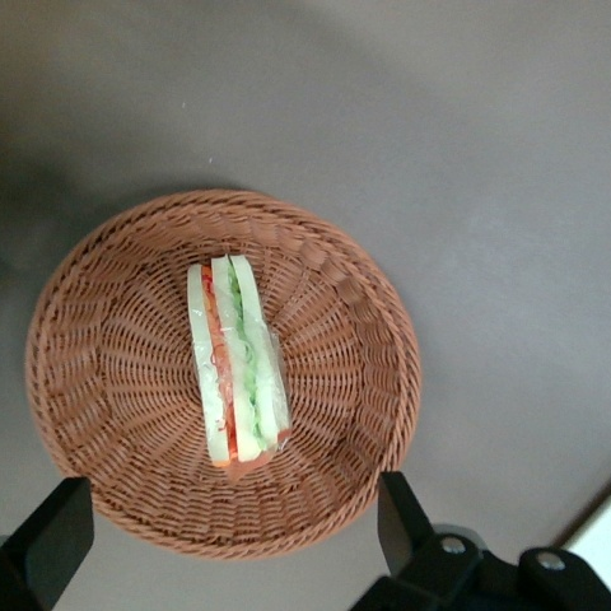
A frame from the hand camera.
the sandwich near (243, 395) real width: 5 cm
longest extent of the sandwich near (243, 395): 15 cm
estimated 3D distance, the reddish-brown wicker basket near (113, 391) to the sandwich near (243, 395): 16 cm
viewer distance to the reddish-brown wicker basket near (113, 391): 41 cm
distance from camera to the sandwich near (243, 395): 31 cm
